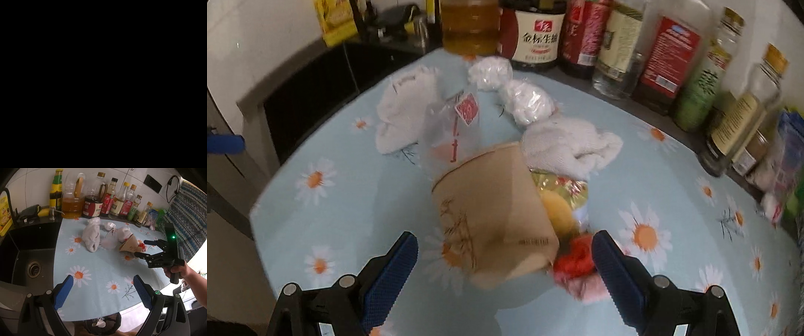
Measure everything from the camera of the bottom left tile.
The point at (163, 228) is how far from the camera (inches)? about 24 in
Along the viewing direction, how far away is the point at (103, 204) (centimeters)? about 37 cm
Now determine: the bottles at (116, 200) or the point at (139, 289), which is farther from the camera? the bottles at (116, 200)
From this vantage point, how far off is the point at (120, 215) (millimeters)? about 465 mm
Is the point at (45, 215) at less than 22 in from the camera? yes
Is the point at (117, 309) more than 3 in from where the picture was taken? yes
